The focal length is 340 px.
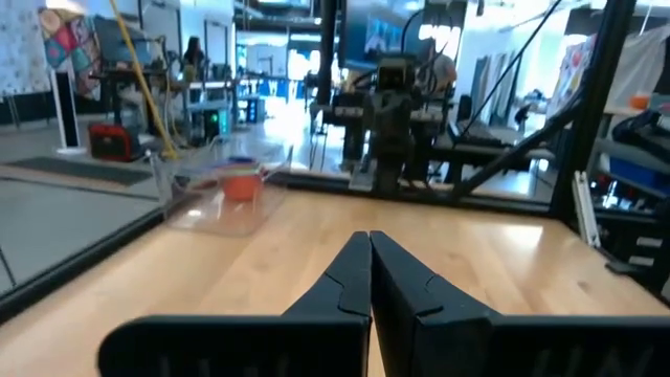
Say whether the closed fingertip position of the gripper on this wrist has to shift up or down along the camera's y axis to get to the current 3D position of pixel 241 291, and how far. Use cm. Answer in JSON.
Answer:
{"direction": "down", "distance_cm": 9.8}

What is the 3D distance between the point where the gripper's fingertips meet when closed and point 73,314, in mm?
377

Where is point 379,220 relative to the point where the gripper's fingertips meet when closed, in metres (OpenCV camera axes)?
(0.067, 0.034, 0.518)

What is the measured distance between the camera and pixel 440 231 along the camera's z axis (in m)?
0.59

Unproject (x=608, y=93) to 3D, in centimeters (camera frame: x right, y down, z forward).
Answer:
(49.8, -18.0, 61.6)

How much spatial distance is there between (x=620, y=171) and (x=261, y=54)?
4.36 m

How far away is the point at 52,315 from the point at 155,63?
443.0 cm

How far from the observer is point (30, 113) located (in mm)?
4800

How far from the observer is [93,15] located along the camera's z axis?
4.47 meters

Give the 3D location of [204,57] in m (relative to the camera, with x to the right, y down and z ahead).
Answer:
(-1.823, -1.843, 4.617)

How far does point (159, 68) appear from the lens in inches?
157.90

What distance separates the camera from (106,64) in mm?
4324

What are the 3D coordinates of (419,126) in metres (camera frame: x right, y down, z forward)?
(0.131, -0.105, 0.545)

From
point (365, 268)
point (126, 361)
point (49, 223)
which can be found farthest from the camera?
point (49, 223)

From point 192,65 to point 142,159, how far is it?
58.46 inches

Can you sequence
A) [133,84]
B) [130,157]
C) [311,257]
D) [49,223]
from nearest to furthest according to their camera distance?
[311,257] < [49,223] < [130,157] < [133,84]

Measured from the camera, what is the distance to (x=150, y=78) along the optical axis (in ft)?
13.50

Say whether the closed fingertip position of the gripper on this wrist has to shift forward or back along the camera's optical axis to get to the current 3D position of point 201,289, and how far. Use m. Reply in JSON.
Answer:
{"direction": "forward", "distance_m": 0.287}

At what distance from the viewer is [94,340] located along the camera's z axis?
31.1cm

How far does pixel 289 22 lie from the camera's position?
15.072 ft

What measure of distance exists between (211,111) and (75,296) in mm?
4793

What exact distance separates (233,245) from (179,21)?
501.0 cm

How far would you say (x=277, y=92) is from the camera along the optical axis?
4816 millimetres

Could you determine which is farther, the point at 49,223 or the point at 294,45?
the point at 294,45

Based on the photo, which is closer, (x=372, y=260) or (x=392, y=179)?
(x=372, y=260)

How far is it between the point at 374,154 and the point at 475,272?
1.085 ft
